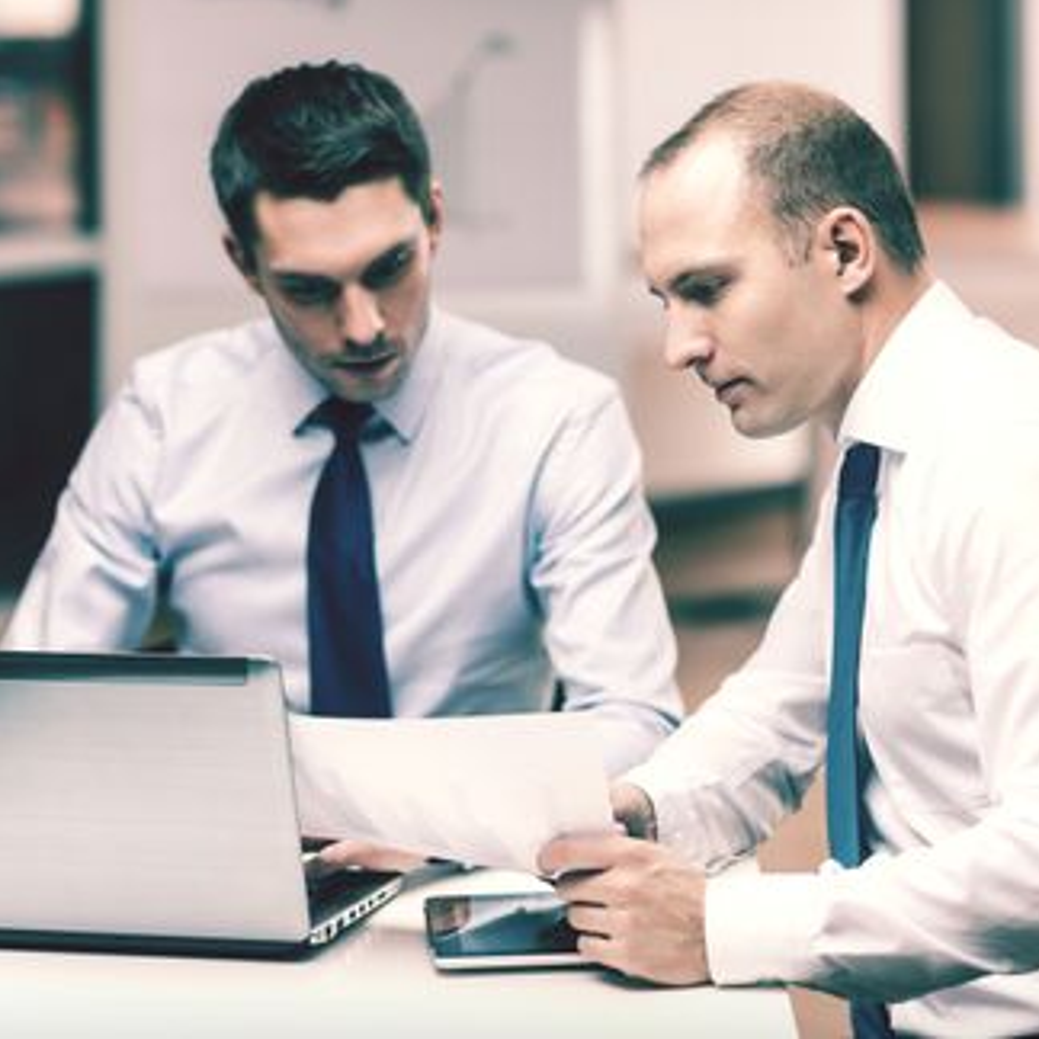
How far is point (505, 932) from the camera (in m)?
2.48
